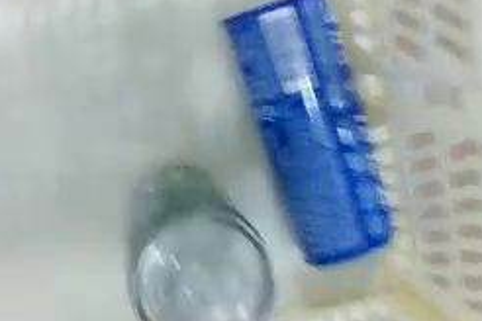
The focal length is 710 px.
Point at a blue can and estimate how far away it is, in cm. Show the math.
Position in the image: (304, 128)
Endpoints: (272, 2), (355, 259)
Apparent size = √((355 − 272)² + (259 − 2)²) = 270 px
Actual size ≈ 12.8 cm
Depth = focal length × actual size ÷ apparent size = 710 × 12.8 ÷ 270 = 33.7 cm
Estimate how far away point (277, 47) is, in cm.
30.5
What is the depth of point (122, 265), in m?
0.36
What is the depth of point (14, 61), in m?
0.33
